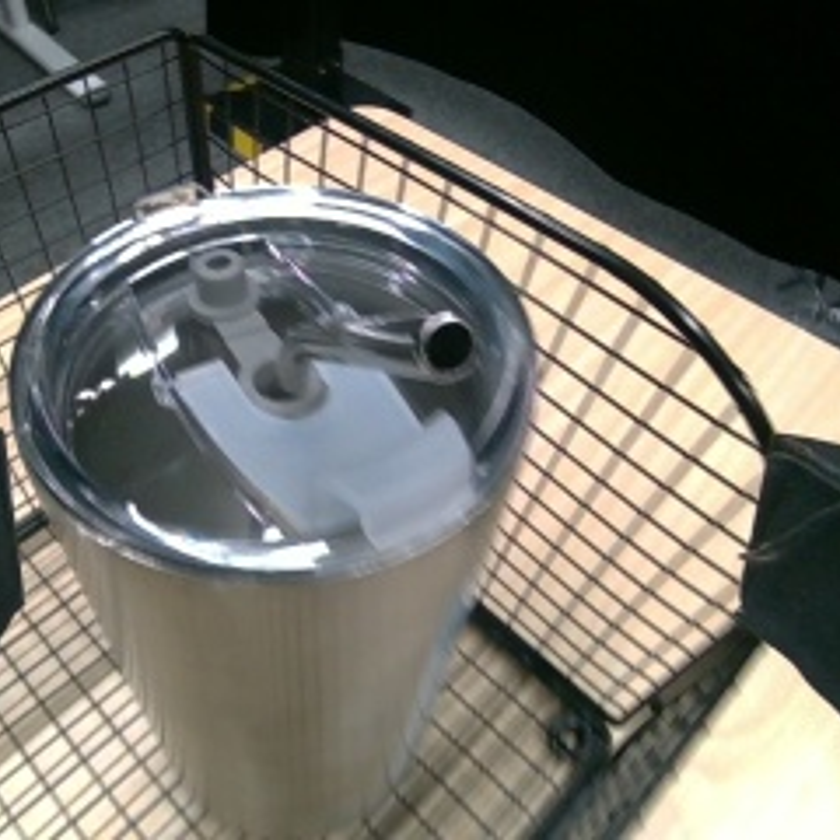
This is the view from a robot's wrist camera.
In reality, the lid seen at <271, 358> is 84 mm wide.
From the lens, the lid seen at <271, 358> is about 126 mm away.
